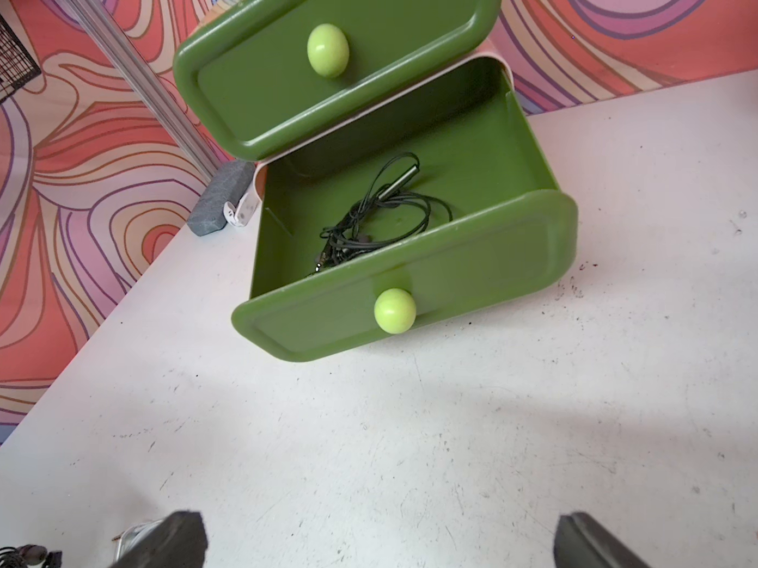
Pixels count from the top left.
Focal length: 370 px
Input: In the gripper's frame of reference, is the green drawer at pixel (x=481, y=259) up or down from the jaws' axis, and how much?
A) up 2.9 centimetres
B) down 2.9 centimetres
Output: A
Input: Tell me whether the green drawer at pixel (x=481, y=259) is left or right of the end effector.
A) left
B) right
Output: B
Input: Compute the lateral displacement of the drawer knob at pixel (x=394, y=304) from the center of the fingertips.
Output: right 0.3 centimetres
